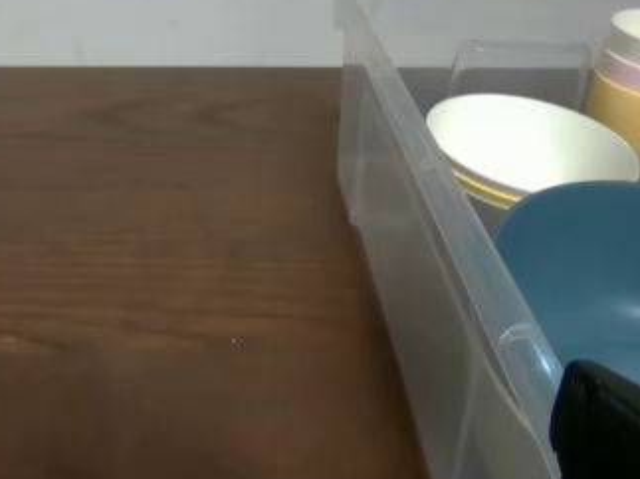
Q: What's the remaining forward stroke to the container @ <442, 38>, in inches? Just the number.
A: 14.0
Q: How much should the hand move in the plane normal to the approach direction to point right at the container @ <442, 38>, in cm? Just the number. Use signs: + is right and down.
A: [13.9, 3.7]
